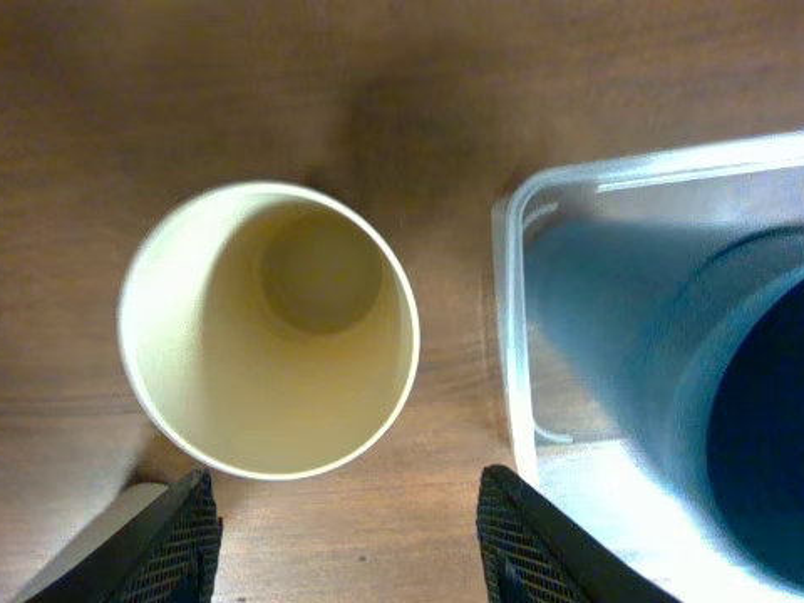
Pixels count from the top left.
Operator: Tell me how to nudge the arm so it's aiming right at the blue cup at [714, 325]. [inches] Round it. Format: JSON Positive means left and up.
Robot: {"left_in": -3, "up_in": 0}
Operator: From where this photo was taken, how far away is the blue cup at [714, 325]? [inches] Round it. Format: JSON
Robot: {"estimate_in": 5}
